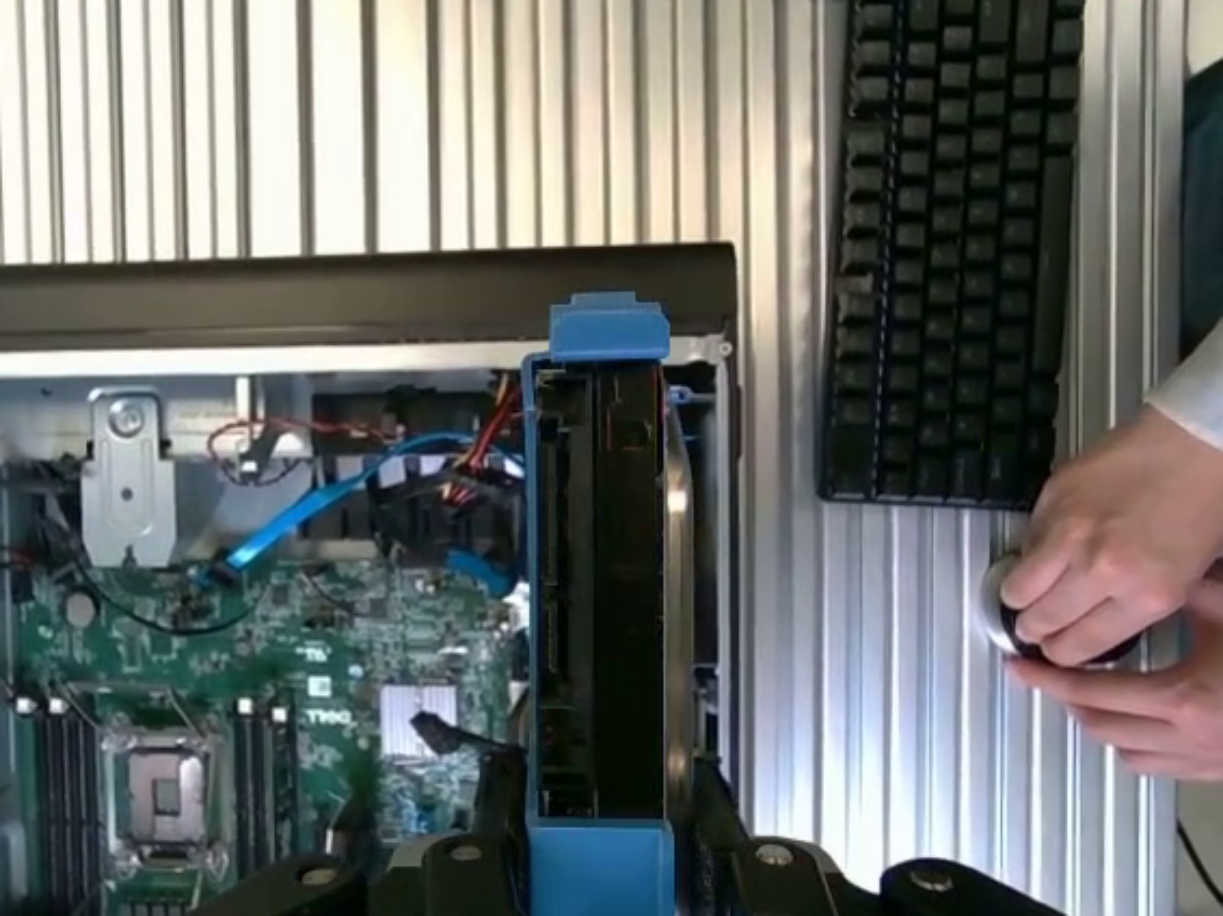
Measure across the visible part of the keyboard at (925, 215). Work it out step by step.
Real size ≈ 12.0 cm
Edges: (839, 210), (1067, 224)
Size in the image = √((1067 - 839)² + (224 - 210)²) = 228 px
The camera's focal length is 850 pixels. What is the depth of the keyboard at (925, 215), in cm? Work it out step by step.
Depth = focal length × real size / size in the image = 850 × 12.0 / 228 = 44.7 cm
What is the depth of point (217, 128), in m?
0.52
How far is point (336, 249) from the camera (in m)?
0.52
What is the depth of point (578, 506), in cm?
12.9
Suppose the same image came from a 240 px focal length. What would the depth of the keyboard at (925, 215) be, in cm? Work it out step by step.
Depth = focal length × real size / size in the image = 240 × 12.0 / 228 = 12.6 cm
